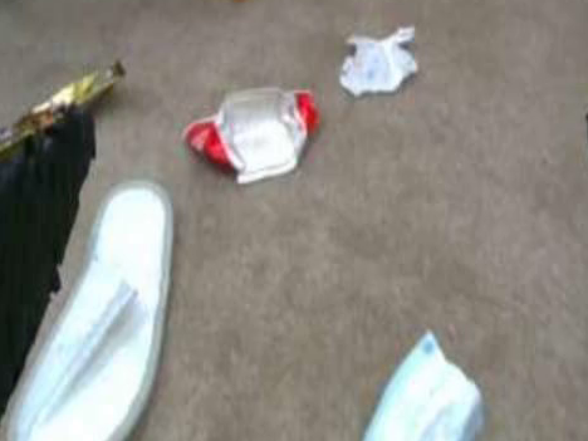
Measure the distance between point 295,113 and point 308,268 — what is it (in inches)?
6.45

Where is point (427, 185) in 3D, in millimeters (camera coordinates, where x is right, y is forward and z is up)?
(148, 671, 31)

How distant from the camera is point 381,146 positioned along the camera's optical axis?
717 millimetres

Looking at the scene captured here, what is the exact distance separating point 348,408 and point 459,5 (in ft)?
1.915

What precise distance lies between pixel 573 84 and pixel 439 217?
0.280m

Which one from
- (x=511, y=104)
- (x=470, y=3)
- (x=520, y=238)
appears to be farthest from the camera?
(x=470, y=3)

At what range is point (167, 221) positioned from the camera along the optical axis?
0.629 m

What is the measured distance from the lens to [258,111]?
2.269 feet

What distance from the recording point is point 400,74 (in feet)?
2.610

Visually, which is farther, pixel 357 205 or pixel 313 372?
pixel 357 205

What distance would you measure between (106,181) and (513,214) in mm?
451

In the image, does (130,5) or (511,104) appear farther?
(130,5)

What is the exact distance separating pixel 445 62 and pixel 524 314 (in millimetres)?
345

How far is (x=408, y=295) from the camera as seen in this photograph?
1.904 ft

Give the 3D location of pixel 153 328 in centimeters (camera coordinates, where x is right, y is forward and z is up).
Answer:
(-12.3, 54.8, -7.0)

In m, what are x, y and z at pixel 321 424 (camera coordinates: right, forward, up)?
(0.022, 0.504, -0.121)

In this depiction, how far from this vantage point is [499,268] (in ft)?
1.948

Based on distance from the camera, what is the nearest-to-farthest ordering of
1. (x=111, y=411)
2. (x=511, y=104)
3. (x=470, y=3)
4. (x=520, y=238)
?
(x=111, y=411)
(x=520, y=238)
(x=511, y=104)
(x=470, y=3)

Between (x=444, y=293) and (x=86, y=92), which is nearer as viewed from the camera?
(x=444, y=293)

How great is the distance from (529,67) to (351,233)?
0.353 m

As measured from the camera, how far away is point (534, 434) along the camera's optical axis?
49.0 centimetres

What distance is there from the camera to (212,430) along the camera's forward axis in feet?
1.658

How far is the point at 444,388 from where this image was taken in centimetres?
48.7
